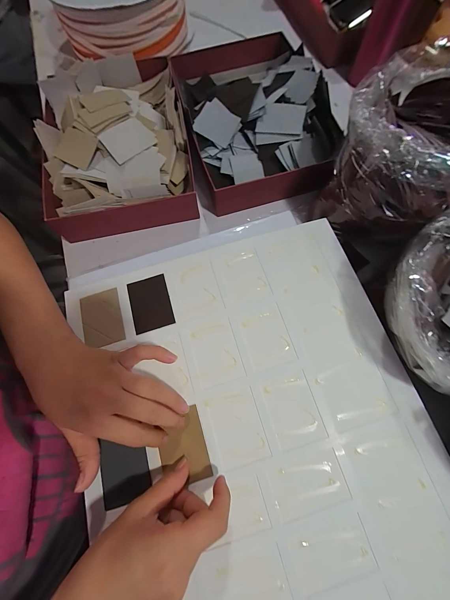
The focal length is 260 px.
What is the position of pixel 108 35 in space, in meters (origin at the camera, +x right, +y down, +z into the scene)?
(-0.204, -0.464, 0.458)

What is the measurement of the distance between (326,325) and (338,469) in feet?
0.468

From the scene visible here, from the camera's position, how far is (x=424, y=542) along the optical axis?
0.770ft

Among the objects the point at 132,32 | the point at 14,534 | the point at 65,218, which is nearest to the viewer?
the point at 14,534

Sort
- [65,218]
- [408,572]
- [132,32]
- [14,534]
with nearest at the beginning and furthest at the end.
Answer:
[14,534], [408,572], [65,218], [132,32]

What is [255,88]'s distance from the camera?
1.283ft

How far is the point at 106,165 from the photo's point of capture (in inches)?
14.81

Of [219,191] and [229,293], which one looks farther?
[219,191]

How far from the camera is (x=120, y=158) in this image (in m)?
0.367

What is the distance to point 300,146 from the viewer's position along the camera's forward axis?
38.0 cm

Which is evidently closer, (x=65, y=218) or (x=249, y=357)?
(x=249, y=357)

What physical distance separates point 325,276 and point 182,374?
0.679 feet

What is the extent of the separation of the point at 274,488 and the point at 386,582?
0.116 meters

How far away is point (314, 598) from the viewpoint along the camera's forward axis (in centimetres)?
22.5

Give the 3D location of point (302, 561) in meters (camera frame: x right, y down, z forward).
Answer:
(0.068, 0.231, 0.232)

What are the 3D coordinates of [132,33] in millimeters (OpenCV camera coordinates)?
(-162, -467, 458)

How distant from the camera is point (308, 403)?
0.273 metres

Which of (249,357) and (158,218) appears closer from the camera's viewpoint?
(249,357)

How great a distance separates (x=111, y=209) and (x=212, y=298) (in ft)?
0.616

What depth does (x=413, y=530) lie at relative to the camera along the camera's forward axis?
0.782 feet

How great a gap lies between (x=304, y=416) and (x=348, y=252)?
25.1cm

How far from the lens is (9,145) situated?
43.08 inches

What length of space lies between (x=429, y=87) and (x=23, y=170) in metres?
1.201
